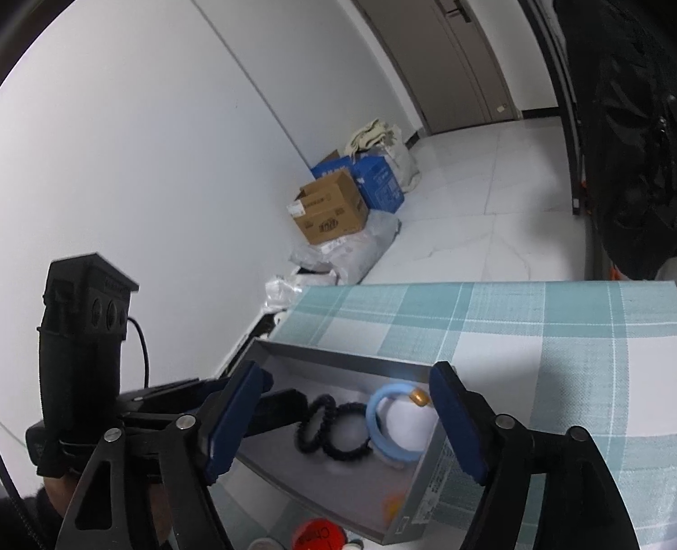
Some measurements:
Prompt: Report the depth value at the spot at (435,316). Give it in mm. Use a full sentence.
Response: The estimated depth of the spot at (435,316) from the camera is 237mm.

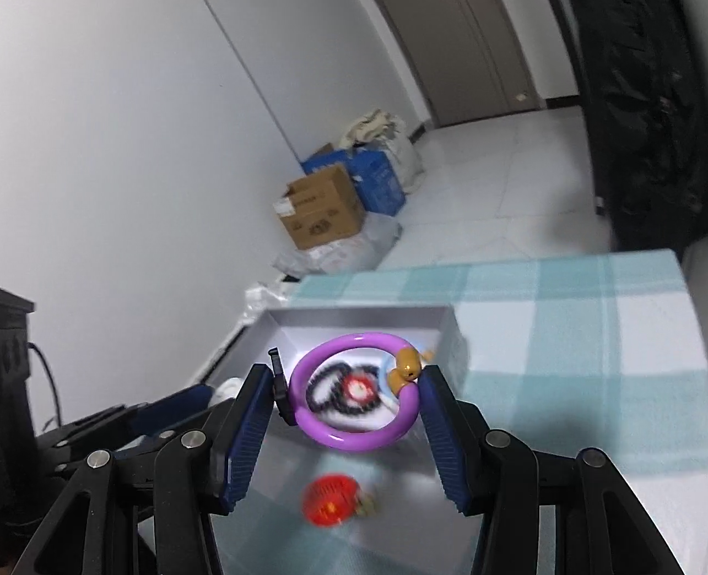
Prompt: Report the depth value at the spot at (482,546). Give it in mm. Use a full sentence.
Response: The estimated depth of the spot at (482,546) from the camera is 47mm.

